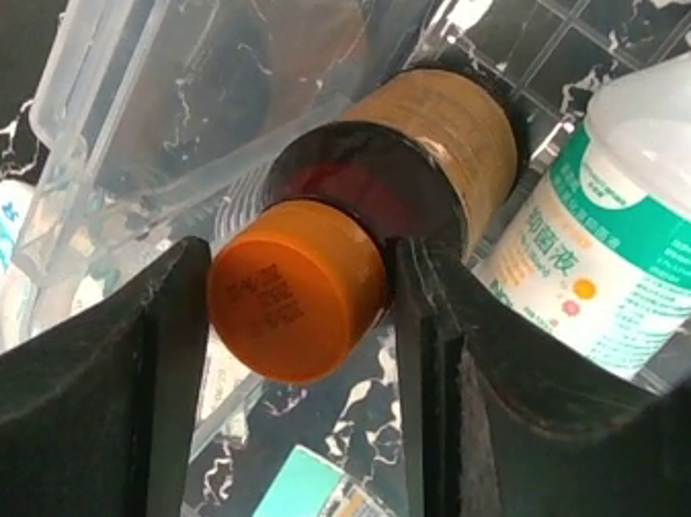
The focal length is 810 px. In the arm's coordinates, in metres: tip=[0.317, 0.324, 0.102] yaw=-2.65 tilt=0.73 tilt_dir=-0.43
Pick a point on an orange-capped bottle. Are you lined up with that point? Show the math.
Orange-capped bottle: at (421, 161)
Where the gripper would land if lowered straight down: (304, 250)
Gap right in the image: about 0.011 m
Gap up in the image: about 0.010 m
Image right, in the arm's axes = (cos(yaw), sin(yaw)) = (cos(-2.65), sin(-2.65)) = (-0.882, -0.472)
Image up, in the arm's axes = (-sin(yaw), cos(yaw)) = (0.472, -0.882)
Move = gap right * image right + gap up * image up = 0.011 * (-0.882, -0.472) + 0.010 * (0.472, -0.882) = (-0.005, -0.014) m
New position = tip + move = (0.317, 0.324) + (-0.005, -0.014) = (0.312, 0.310) m
Distance to move = sqrt((-0.005)^2 + (-0.014)^2) = 0.015 m
Lined up (within 0.02 m)? 0.015 < 0.02, so yes
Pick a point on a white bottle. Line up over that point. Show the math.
White bottle: at (671, 177)
Where the gripper would land if lowered straight down: (304, 250)
Gap right in the image: about 0.058 m
Gap up in the image: about 0.012 m
Image right, in the arm's axes = (cos(yaw), sin(yaw)) = (cos(-2.65), sin(-2.65)) = (-0.882, -0.472)
Image up, in the arm's axes = (-sin(yaw), cos(yaw)) = (0.472, -0.882)
Move = gap right * image right + gap up * image up = 0.058 * (-0.882, -0.472) + 0.012 * (0.472, -0.882) = (-0.045, -0.038) m
New position = tip + move = (0.317, 0.324) + (-0.045, -0.038) = (0.272, 0.286) m
Distance to move = sqrt((-0.045)^2 + (-0.038)^2) = 0.059 m
Lined up to begin with (within 0.02 m)? 0.059 >= 0.02, so no
